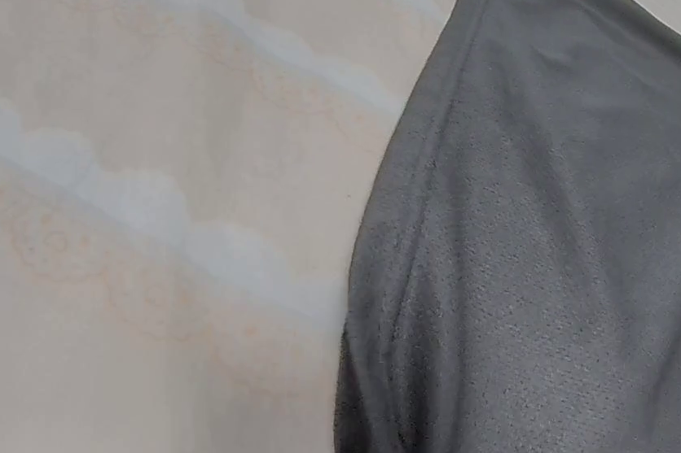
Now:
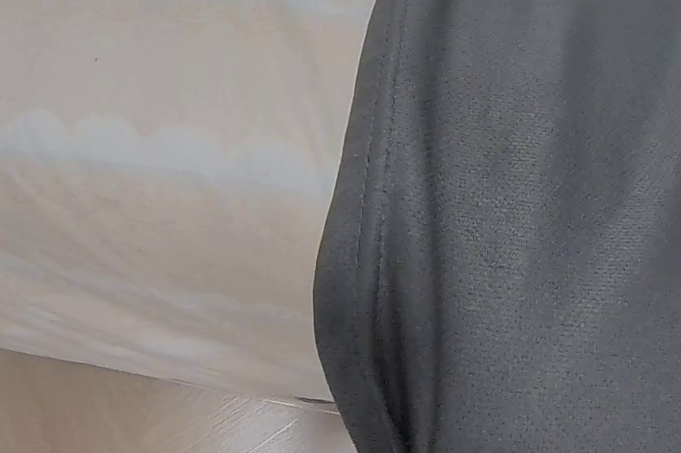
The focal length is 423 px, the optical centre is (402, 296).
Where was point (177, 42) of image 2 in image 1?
[16, 300]
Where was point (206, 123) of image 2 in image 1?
out of view
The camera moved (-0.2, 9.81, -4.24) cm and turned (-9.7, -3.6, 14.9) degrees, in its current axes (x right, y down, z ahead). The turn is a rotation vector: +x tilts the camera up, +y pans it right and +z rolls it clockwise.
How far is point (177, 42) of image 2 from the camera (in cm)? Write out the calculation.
Same point in image 1: (16, 300)
Lens distortion: too large to triangulate
Depth ≈ 12.3 cm
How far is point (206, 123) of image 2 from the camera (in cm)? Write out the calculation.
Same point in image 1: out of view, so can't triangulate
Depth ≈ 12.1 cm
